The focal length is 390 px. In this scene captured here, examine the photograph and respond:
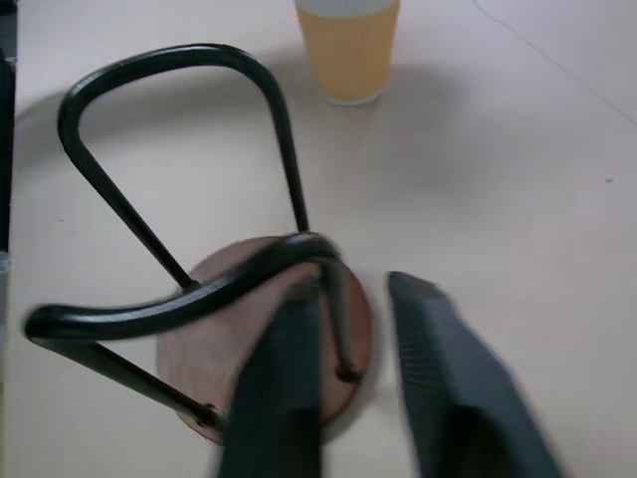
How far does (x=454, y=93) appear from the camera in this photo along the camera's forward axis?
0.279 metres

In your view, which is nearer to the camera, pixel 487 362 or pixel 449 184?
pixel 487 362

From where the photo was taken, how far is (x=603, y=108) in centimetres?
26.1

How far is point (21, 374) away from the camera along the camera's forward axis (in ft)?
0.659

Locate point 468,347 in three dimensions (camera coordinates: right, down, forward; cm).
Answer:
(2.8, 1.9, 7.0)

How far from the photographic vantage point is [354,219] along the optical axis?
0.751 ft

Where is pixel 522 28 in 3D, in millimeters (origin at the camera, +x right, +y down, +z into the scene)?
(167, -169, 311)

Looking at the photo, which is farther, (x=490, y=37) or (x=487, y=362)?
(x=490, y=37)

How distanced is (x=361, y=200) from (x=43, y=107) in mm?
272

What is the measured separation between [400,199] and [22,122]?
296 millimetres

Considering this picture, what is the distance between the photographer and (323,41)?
24.4cm

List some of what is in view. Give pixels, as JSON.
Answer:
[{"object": "wire", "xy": [340, 330]}]

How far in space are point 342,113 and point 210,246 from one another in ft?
0.436

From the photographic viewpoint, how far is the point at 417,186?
0.784 ft

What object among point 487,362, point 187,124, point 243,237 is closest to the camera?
point 487,362

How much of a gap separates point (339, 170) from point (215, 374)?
0.462 ft

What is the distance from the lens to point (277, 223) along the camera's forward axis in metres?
0.234

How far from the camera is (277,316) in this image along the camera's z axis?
77 mm
